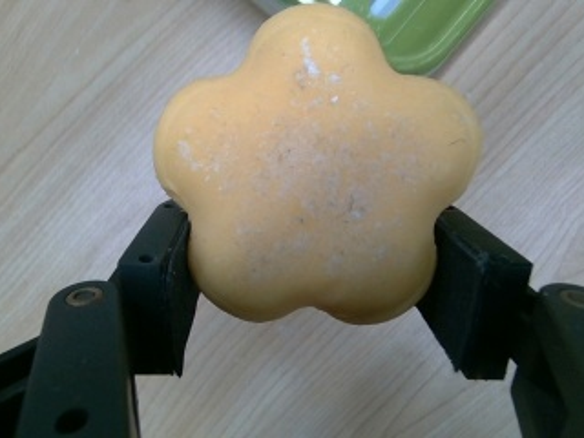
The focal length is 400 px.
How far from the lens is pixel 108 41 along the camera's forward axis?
0.557 feet

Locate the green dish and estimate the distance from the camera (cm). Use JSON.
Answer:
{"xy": [413, 31], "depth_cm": 14.6}

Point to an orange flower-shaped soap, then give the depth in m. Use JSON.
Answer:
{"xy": [318, 165], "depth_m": 0.076}

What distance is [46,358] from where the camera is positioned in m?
0.05

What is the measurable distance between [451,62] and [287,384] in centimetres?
16.2

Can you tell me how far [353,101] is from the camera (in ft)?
0.25

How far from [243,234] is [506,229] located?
5.79 inches

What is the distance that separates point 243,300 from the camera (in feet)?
0.26

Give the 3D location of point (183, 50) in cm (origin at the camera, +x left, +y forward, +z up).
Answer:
(4.8, 17.1, 7.5)

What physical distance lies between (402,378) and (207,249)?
14.6cm

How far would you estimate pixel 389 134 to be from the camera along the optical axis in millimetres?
77

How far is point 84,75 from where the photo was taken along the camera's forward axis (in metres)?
0.17

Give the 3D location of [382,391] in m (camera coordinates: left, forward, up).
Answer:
(-0.042, 0.189, -0.081)

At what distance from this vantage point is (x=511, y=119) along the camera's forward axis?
176mm

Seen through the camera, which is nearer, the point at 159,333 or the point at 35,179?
the point at 159,333

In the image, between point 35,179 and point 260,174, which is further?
point 35,179

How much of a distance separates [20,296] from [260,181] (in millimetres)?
167

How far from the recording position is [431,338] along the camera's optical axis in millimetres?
187
